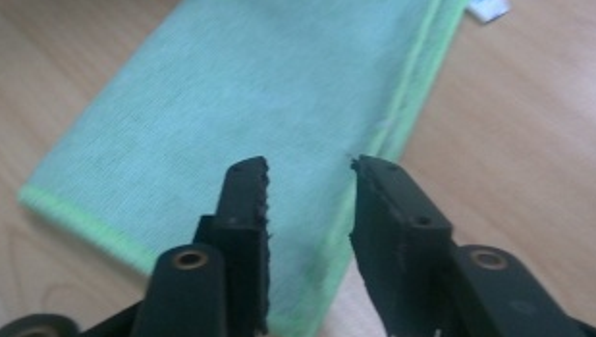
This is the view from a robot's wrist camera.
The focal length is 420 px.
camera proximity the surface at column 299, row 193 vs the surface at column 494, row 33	The surface at column 299, row 193.
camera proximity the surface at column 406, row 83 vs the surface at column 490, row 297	The surface at column 490, row 297.
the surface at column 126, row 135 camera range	176 millimeters.
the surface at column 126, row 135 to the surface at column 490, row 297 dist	156 millimeters.
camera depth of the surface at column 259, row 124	183 millimeters.
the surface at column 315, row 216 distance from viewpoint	164 millimeters.
